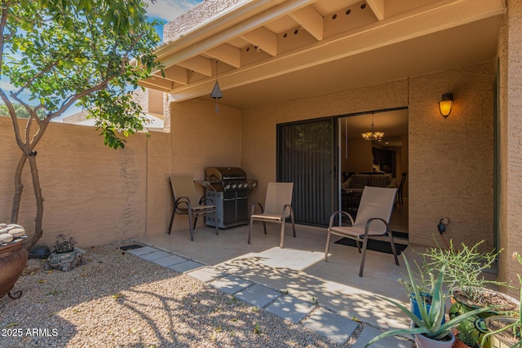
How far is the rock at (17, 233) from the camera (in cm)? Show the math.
Edge pixels: (7, 233), (25, 230)
Real span: about 16.7 cm
Apparent span = sqrt((25 - 7)^2 + (233 - 230)^2) = 18 px
Focal length: about 260 px
Distance from the camera = focal length * real span / apparent span = 260 * 16.7 / 18 = 241.2 cm
